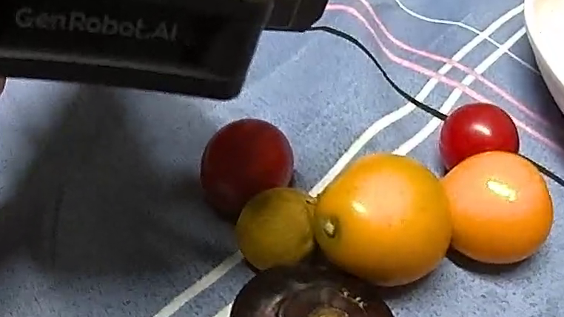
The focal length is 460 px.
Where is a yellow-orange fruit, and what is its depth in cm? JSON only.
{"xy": [382, 217], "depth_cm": 11.1}
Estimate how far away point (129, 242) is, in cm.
14.5
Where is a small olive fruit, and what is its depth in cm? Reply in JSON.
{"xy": [276, 227], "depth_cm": 12.7}
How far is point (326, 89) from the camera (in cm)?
19.0
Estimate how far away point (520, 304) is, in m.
0.14
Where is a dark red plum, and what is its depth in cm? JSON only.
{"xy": [246, 164], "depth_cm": 13.9}
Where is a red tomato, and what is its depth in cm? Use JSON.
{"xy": [478, 130], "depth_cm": 15.1}
